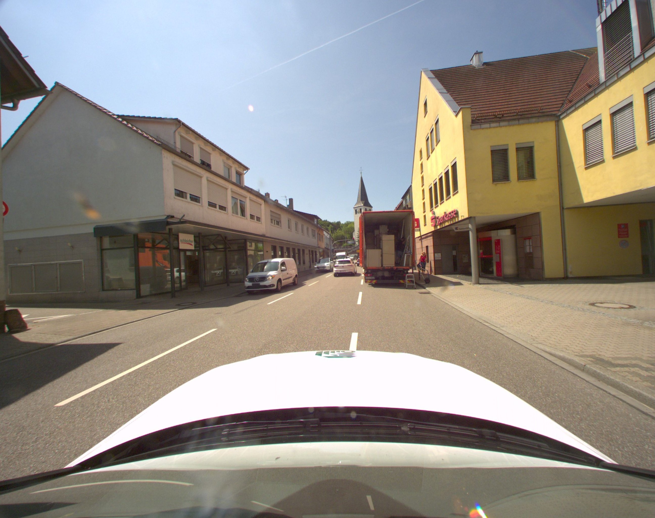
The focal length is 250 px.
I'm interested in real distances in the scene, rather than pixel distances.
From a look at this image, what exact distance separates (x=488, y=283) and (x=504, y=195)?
3.96 m

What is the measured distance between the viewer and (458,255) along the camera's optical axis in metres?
16.9

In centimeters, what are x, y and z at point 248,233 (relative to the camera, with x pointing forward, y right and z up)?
(1833, -623, 179)

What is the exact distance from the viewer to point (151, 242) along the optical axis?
17829mm

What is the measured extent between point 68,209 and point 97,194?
6.31 ft

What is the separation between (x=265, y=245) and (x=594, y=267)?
20.4 metres

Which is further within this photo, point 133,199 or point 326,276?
point 326,276

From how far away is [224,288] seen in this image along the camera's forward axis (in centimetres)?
1471

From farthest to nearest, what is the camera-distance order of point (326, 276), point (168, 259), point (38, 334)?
point (326, 276) → point (168, 259) → point (38, 334)

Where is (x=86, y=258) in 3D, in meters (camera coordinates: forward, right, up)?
(11.99, -11.99, -0.04)

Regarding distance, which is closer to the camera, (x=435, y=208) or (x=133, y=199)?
(x=133, y=199)

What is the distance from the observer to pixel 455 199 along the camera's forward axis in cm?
1262

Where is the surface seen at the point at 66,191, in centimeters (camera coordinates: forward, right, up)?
(1221, -1326, 322)

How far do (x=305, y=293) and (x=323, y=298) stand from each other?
71.4 inches

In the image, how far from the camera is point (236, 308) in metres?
8.36

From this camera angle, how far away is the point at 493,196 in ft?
36.3

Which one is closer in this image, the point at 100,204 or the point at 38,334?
the point at 38,334

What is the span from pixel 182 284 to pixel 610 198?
67.1 feet

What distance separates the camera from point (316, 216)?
42.4 meters

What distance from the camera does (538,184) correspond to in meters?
10.8

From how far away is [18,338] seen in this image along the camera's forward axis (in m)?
5.88

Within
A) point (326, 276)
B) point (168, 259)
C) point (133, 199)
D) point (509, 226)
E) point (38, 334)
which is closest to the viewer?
point (38, 334)

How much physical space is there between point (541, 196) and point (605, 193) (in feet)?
6.67
